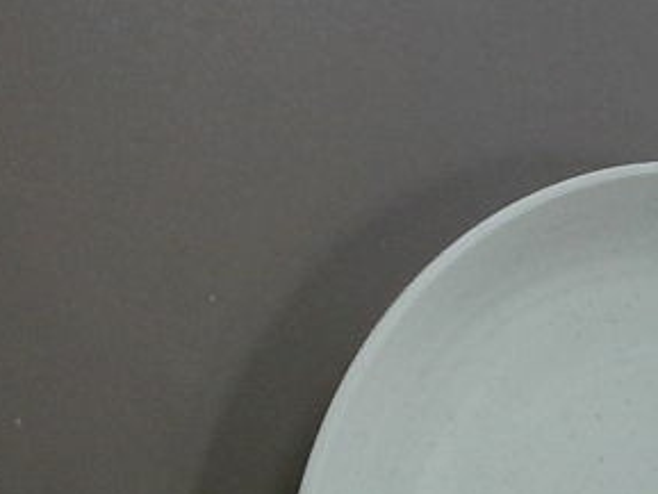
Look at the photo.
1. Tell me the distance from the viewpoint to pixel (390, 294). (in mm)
Depth: 236 millimeters.
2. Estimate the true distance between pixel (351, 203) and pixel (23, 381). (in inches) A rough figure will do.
Around 3 inches.
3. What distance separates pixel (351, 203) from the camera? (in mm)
Roughly 237 millimeters.
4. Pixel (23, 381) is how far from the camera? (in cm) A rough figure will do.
The camera is 21 centimeters from pixel (23, 381).
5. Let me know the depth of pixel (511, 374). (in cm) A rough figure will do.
Depth: 23 centimeters.
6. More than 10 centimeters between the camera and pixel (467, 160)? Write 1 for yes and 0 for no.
1
